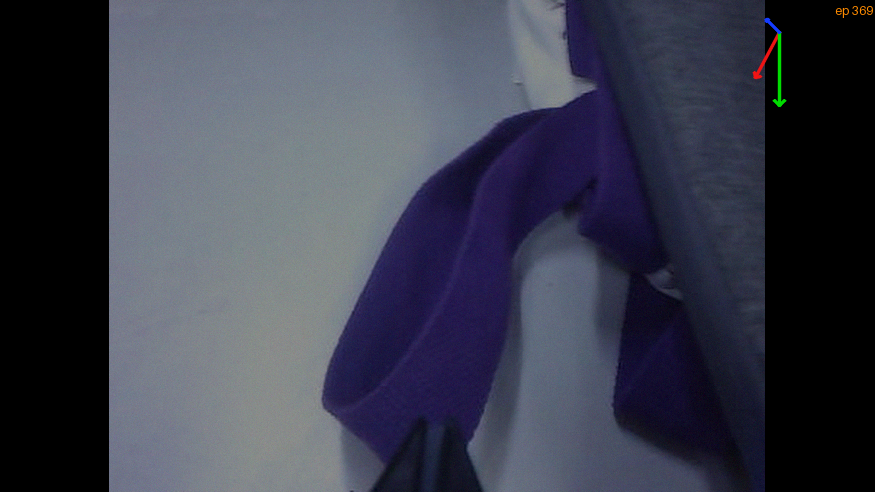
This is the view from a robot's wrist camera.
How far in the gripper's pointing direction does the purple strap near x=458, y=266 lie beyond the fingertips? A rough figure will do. 4 inches
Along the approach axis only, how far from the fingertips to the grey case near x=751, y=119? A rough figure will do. 5 inches
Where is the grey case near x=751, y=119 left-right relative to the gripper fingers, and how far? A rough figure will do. right by 3 inches
